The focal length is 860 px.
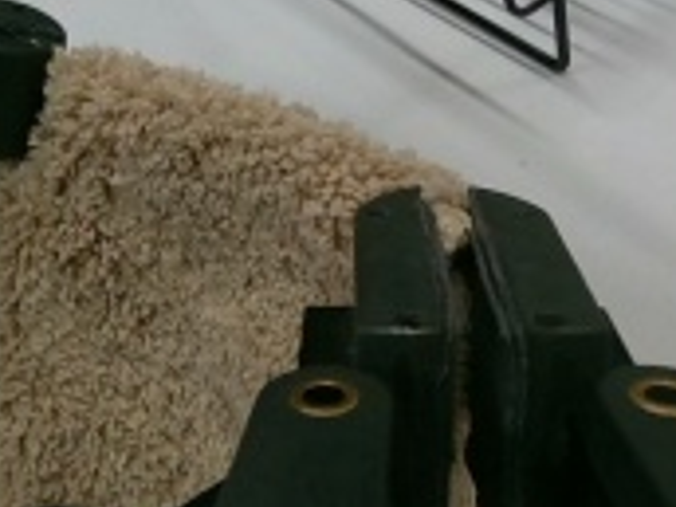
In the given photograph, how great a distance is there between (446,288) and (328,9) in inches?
11.09

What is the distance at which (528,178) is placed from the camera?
10.43 inches

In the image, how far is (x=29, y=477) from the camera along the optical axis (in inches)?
7.25

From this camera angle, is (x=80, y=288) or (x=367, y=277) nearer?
(x=367, y=277)

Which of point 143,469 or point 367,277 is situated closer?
point 367,277

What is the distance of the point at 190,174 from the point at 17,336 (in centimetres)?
5.8

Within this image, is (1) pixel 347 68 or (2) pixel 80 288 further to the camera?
(1) pixel 347 68

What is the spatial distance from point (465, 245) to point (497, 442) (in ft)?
0.088

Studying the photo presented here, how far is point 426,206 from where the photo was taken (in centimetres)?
10.8

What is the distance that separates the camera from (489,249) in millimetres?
93

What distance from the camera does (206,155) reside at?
14.6 centimetres

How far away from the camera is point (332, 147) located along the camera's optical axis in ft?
0.434

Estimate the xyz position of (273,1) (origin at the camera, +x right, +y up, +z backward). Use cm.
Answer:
(-2.7, 10.7, -35.9)

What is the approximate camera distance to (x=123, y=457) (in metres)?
0.179

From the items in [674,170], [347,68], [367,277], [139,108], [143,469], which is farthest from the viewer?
[347,68]

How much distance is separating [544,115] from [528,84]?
17 millimetres

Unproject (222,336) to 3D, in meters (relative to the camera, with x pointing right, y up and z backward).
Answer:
(-0.021, -0.015, -0.163)

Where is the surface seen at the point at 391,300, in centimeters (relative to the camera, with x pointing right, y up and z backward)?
(0.5, -0.4, -8.1)

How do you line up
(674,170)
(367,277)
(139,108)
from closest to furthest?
(367,277)
(139,108)
(674,170)

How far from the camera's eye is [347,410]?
0.226ft

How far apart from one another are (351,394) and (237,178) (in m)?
0.078

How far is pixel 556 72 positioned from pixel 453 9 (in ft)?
0.183

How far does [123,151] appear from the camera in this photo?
154 millimetres
